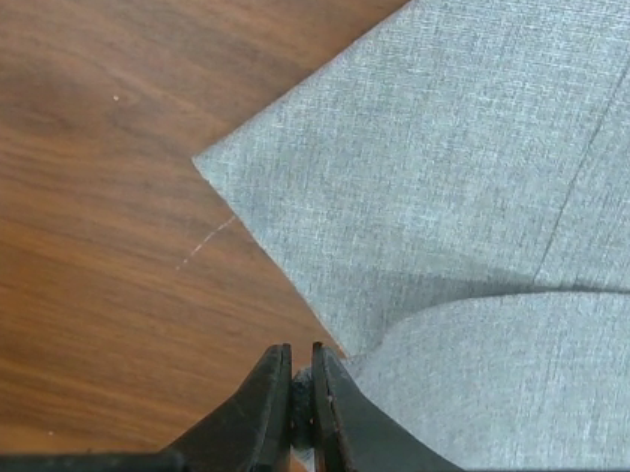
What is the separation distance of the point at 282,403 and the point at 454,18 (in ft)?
0.486

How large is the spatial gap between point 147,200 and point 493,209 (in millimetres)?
141

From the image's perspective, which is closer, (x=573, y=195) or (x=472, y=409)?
(x=573, y=195)

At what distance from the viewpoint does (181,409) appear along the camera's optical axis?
0.930ft

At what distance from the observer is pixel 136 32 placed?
228 mm

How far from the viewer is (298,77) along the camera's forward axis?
22.6cm

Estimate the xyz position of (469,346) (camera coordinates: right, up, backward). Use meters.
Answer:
(0.066, -0.047, -0.250)

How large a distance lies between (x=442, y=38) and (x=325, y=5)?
0.144 feet

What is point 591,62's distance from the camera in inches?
8.02

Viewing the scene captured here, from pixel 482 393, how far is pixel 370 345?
5.4 centimetres

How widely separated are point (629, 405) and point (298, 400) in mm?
185

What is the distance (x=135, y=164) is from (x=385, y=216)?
0.105 m

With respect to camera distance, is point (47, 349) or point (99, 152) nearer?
point (99, 152)

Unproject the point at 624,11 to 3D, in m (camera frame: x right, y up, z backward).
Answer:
(0.099, 0.072, -0.195)

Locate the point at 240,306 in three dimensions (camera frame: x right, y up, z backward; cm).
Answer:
(-3.3, -3.1, -26.0)

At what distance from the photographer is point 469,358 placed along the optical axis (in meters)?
0.252

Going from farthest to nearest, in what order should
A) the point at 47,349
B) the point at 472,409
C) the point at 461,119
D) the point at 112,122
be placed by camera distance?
the point at 47,349, the point at 472,409, the point at 112,122, the point at 461,119

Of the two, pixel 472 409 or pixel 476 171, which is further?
pixel 472 409

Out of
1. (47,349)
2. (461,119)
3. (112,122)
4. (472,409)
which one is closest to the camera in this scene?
(461,119)

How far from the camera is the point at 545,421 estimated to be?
0.256 m

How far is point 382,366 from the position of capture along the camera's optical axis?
0.852 ft

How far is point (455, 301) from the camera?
0.799 feet

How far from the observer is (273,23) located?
0.725 ft
